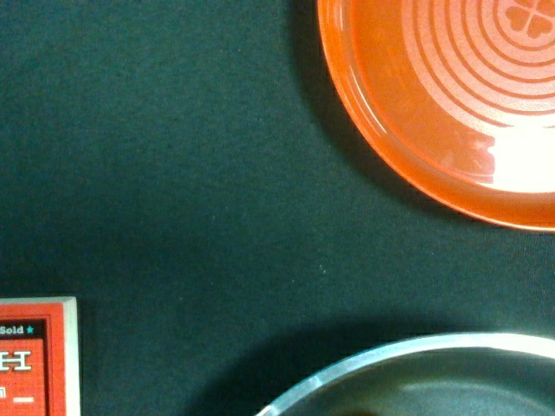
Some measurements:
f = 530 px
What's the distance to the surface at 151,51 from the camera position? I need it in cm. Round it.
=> 23 centimeters
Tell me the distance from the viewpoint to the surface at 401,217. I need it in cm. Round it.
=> 23 centimeters
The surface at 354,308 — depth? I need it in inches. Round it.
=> 9 inches
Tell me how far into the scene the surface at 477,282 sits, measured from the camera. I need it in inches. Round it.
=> 9 inches
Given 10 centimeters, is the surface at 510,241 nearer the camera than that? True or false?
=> False
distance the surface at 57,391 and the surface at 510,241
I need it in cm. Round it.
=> 20 centimeters
